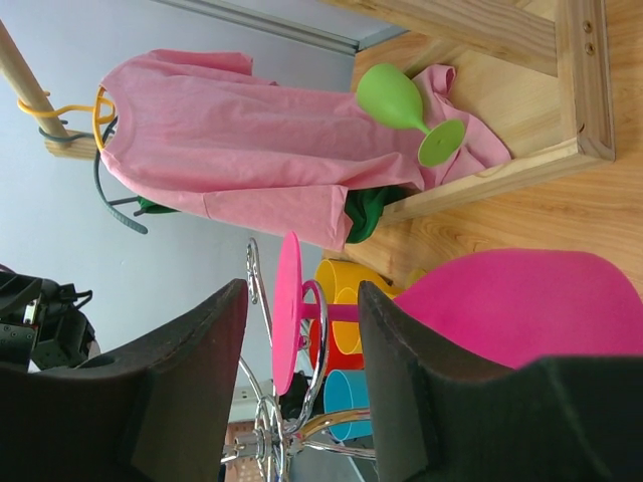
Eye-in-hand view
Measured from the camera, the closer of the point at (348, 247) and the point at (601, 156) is the point at (601, 156).
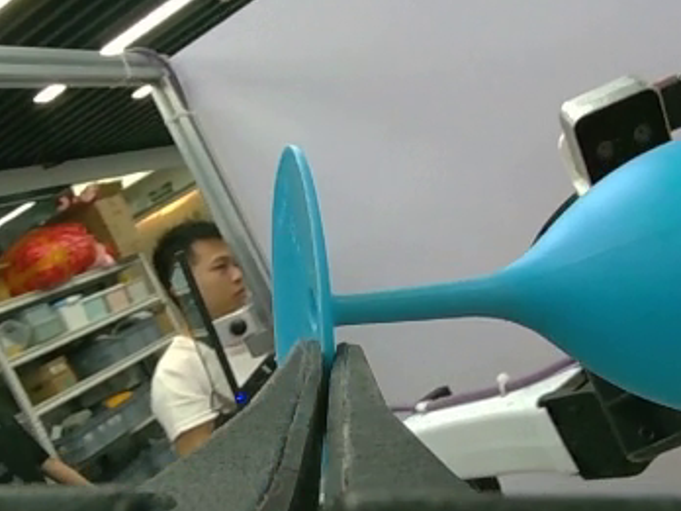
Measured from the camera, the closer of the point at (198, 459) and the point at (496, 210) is the point at (198, 459).
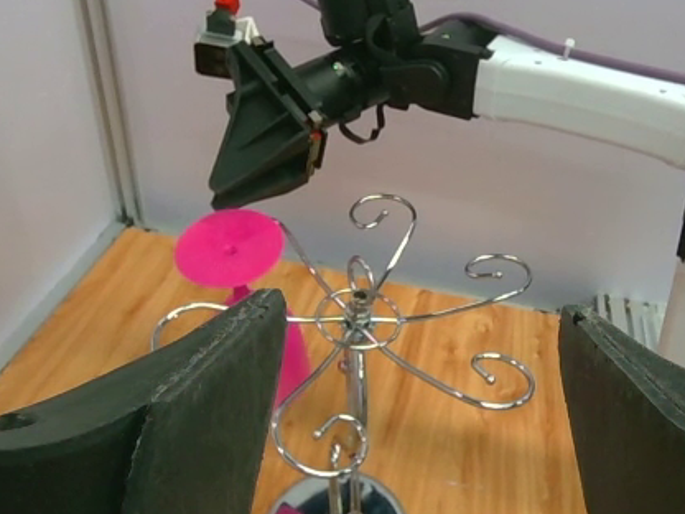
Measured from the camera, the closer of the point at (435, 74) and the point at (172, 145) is the point at (435, 74).
